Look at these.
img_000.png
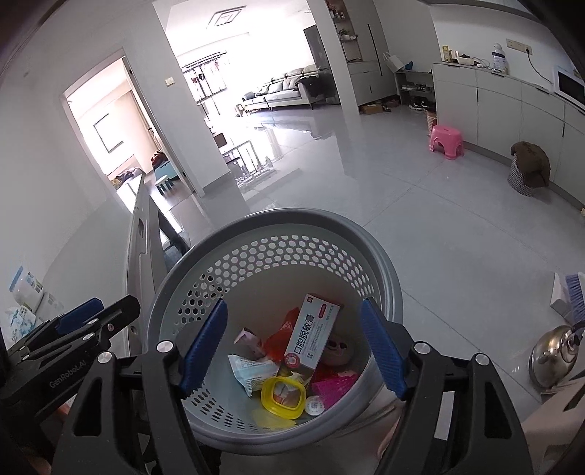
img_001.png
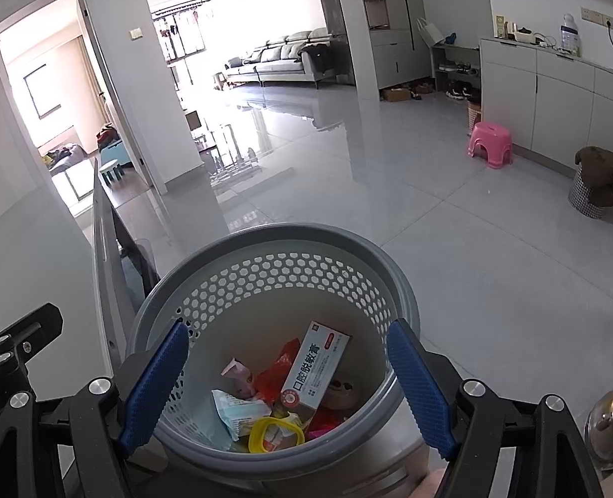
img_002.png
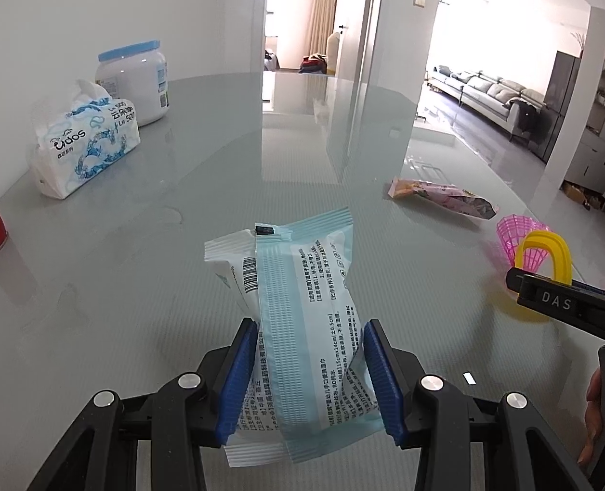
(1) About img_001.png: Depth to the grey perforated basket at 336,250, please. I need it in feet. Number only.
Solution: 1.1
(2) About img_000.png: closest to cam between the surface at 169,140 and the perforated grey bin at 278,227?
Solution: perforated grey bin at 278,227
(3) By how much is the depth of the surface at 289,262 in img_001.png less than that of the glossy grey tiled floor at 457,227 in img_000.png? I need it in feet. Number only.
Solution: 2.1
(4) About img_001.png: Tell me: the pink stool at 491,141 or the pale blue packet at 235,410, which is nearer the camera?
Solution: pale blue packet
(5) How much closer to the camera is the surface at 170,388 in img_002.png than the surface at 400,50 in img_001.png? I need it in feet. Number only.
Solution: 9.6
